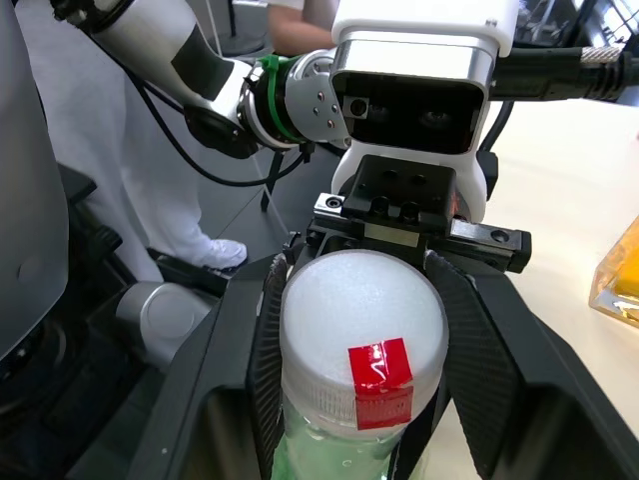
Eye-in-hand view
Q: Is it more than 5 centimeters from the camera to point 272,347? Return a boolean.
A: True
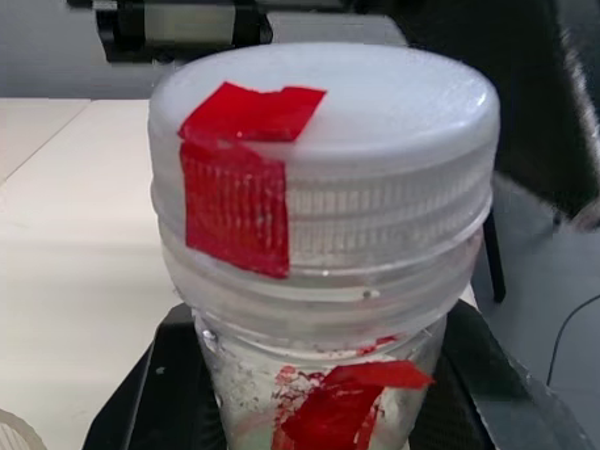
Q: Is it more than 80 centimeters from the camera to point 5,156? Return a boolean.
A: False
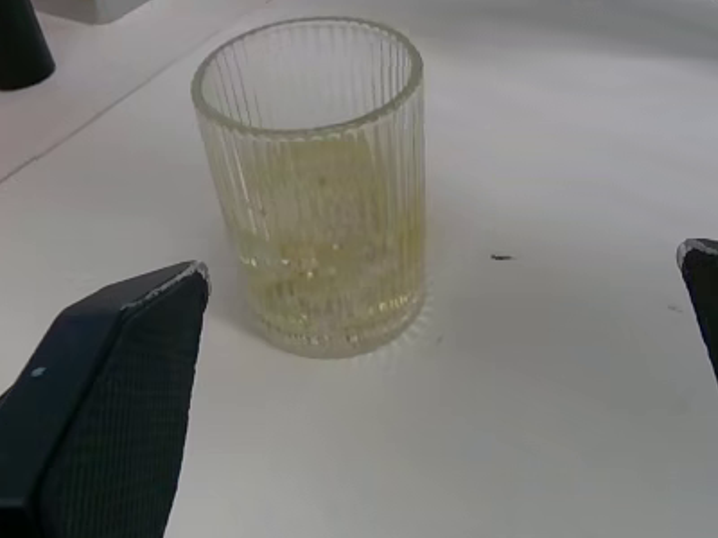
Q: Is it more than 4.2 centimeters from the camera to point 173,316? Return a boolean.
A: True
